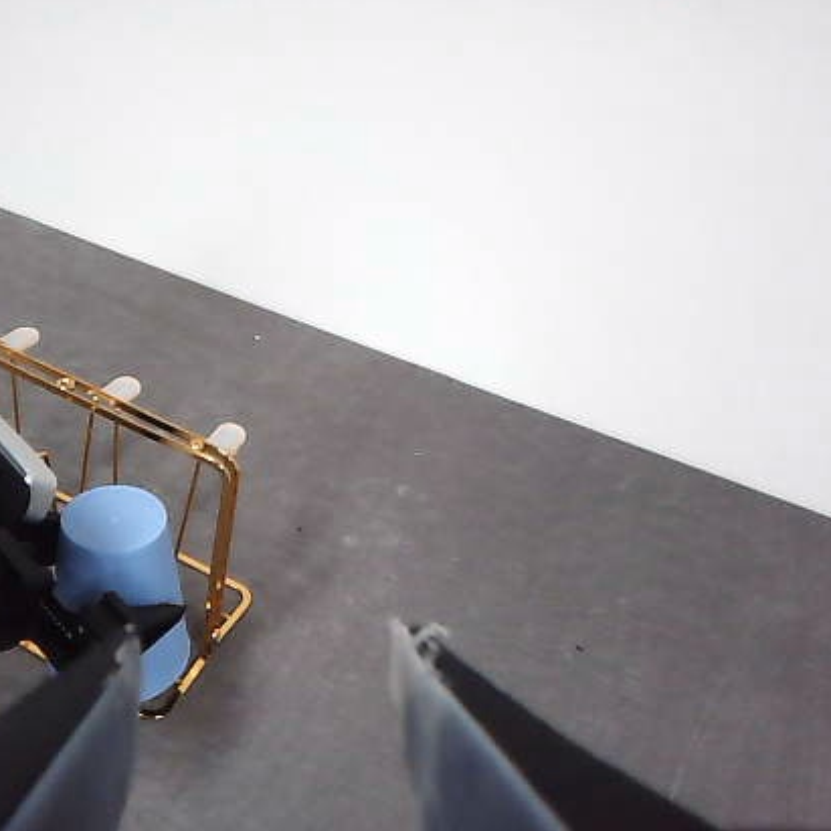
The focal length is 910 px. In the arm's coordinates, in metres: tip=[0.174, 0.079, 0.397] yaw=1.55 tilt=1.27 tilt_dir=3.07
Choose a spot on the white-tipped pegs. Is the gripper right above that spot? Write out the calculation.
White-tipped pegs: pixel (120, 387)
Going straight down, the gripper lands: below the image
Offset right in the image ≈ -0.062 m
Offset up in the image ≈ 0.376 m
Image right, in the arm's axes = (cos(yaw), sin(yaw)) = (cos(1.55), sin(1.55)) = (0.021, 1.000)
Image up, in the arm's axes = (-sin(yaw), cos(yaw)) = (-1.000, 0.021)
Move = offset right × image right + offset up × image up = -0.062 × (0.021, 1.000) + 0.376 × (-1.000, 0.021) = (-0.377, -0.054) m
New position = tip + move = (0.174, 0.079) + (-0.377, -0.054) = (-0.203, 0.025) m
Length of the move = √((-0.377)² + (-0.054)²) = 0.381 m
Lined up (within 0.02 m)? 0.381 ≥ 0.02, so no
